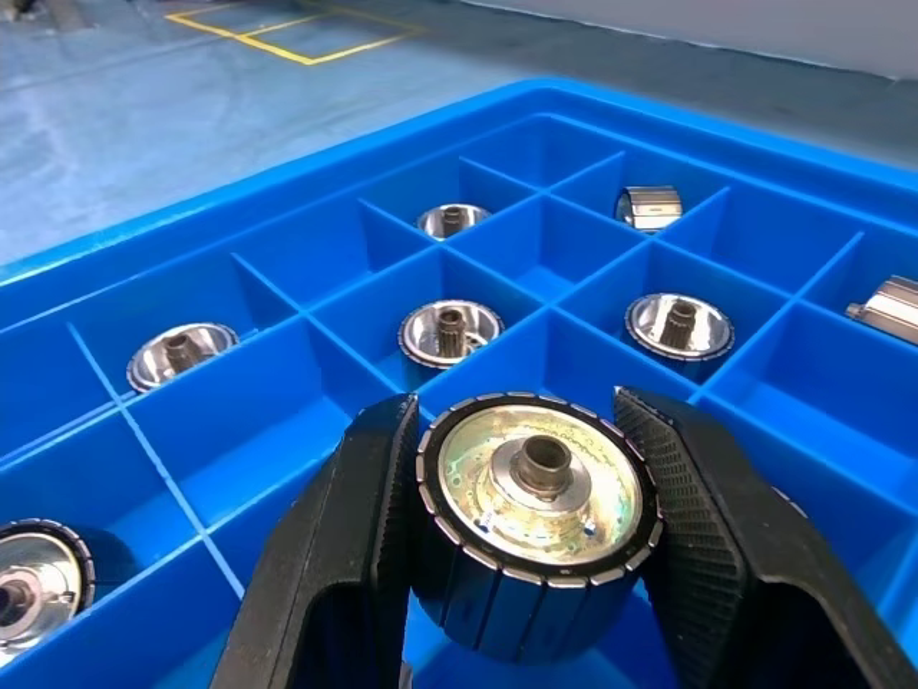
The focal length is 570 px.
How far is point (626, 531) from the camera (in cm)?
7.4
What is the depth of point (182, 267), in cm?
19.5
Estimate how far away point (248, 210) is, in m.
0.20
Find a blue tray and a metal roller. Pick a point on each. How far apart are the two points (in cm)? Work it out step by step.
Blue tray: at (307, 257), depth ≈ 22.7 cm
Metal roller: at (537, 516), depth ≈ 7.3 cm
Offset in the image plane ≈ 8.9 cm
Depth offset = 22.7 - 7.3 = 15.4 cm
Distance = √(offset in the image plane² + depth offset²) = √(8.9² + 15.4²) = 17.8 cm
